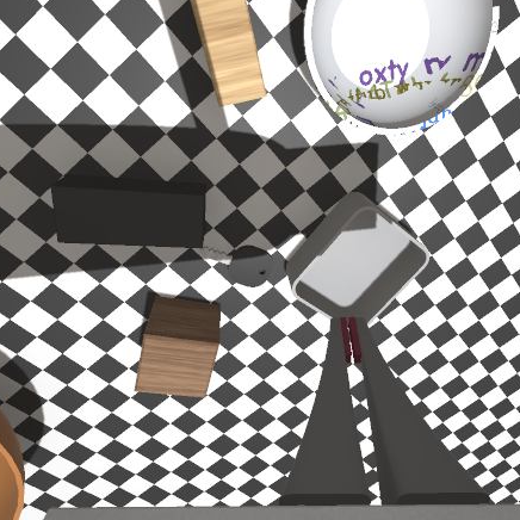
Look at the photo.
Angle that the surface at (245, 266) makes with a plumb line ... 90°
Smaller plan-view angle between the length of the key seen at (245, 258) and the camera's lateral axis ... 24°
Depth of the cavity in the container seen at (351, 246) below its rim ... 0.9 inches
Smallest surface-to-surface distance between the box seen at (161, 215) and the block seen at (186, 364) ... 1.7 inches
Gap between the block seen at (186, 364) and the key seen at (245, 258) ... 0.8 inches
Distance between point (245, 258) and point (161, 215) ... 2.3 inches
